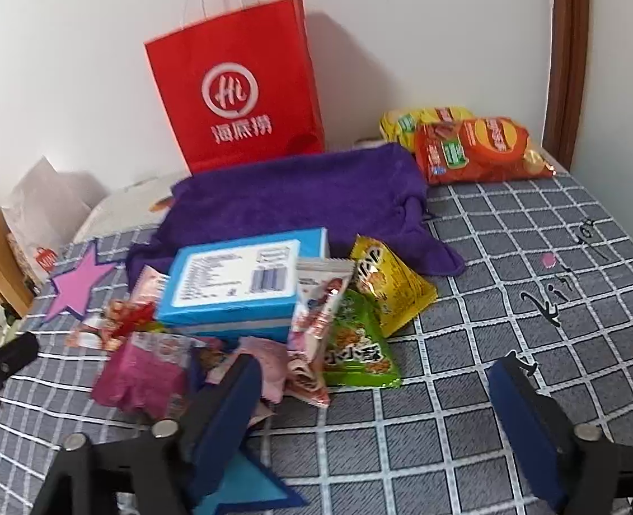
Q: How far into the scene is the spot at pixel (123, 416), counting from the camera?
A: The camera is 26.4cm from the spot at pixel (123, 416).
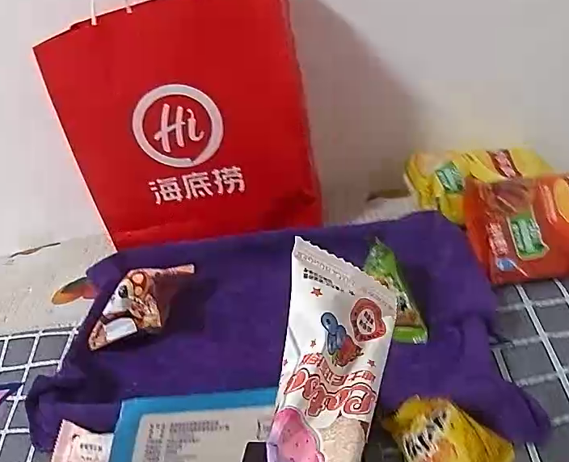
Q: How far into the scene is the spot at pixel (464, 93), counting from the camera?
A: The camera is 55.1cm from the spot at pixel (464, 93).
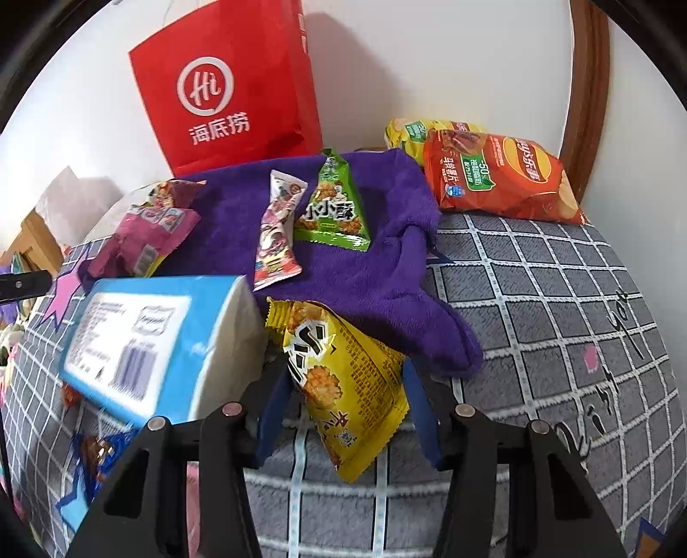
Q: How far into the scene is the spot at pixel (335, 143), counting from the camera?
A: The camera is 38.7cm from the spot at pixel (335, 143).
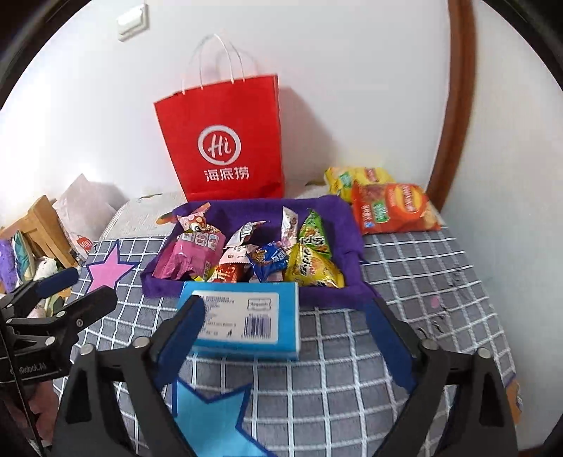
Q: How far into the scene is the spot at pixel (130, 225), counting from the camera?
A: The camera is 46.1cm from the spot at pixel (130, 225).
